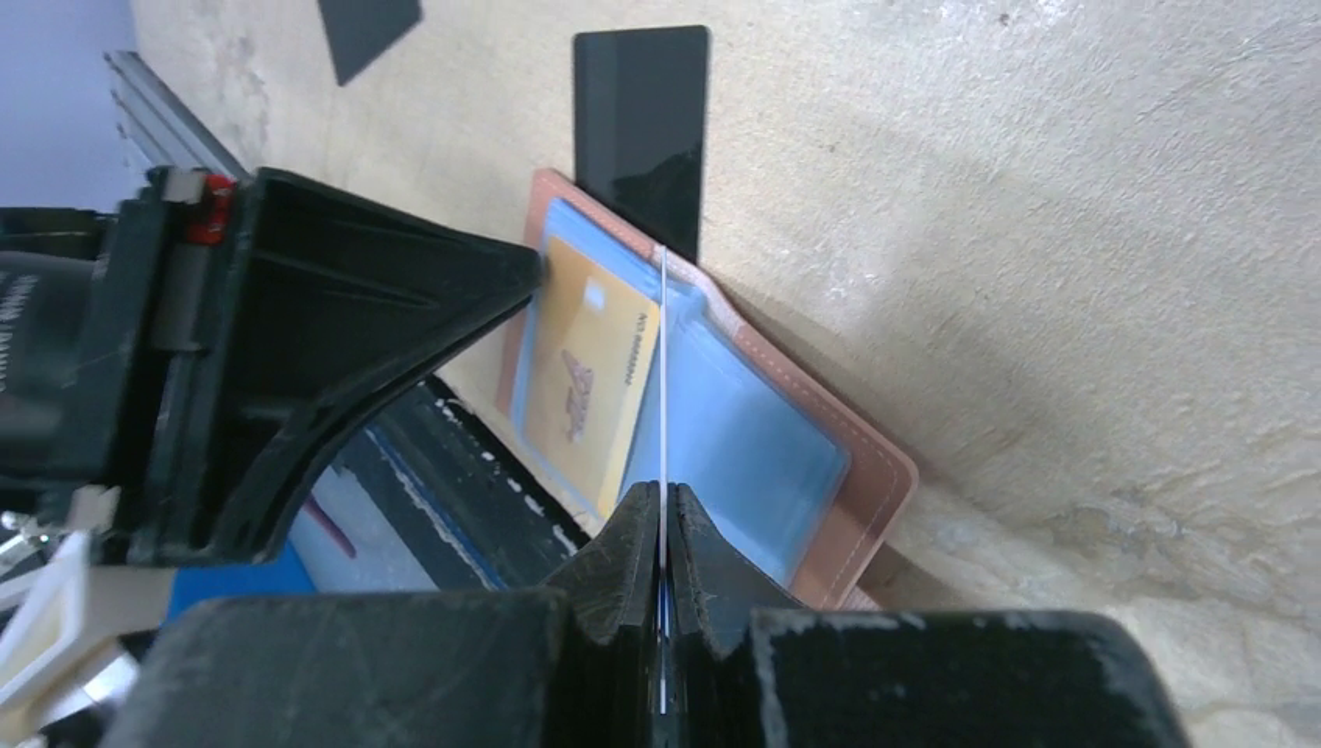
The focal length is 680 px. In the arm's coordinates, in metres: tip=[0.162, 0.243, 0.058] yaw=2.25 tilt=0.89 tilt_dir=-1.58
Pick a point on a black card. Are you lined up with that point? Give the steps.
Black card: at (639, 66)
Spot straight below the gripper: (768, 452)
Gap right in the picture ≈ -0.056 m
Gap up in the picture ≈ 0.098 m
Picture right, in the arm's axes = (cos(yaw), sin(yaw)) = (cos(2.25), sin(2.25)) = (-0.628, 0.778)
Picture up, in the arm's axes = (-sin(yaw), cos(yaw)) = (-0.778, -0.628)
Move = gap right × picture right + gap up × picture up = -0.056 × (-0.628, 0.778) + 0.098 × (-0.778, -0.628) = (-0.041, -0.105) m
Target = tip + move = (0.162, 0.243) + (-0.041, -0.105) = (0.121, 0.138) m
Distance to move = √((-0.041)² + (-0.105)²) = 0.113 m
Lined up (within 0.02 m)? 0.113 ≥ 0.02, so no
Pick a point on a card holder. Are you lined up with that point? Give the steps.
Card holder: at (877, 482)
Spot straight below the gripper: (768, 452)
Gap right in the picture ≈ 0.029 m
Gap up in the picture ≈ -0.001 m
Picture right, in the arm's axes = (cos(yaw), sin(yaw)) = (cos(2.25), sin(2.25)) = (-0.628, 0.778)
Picture up, in the arm's axes = (-sin(yaw), cos(yaw)) = (-0.778, -0.628)
Move = gap right × picture right + gap up × picture up = 0.029 × (-0.628, 0.778) + (-0.001) × (-0.778, -0.628) = (-0.017, 0.023) m
Target = tip + move = (0.162, 0.243) + (-0.017, 0.023) = (0.145, 0.266) m
Distance to move = √((-0.017)² + 0.023²) = 0.029 m
Lined up (within 0.02 m)? 0.029 ≥ 0.02, so no
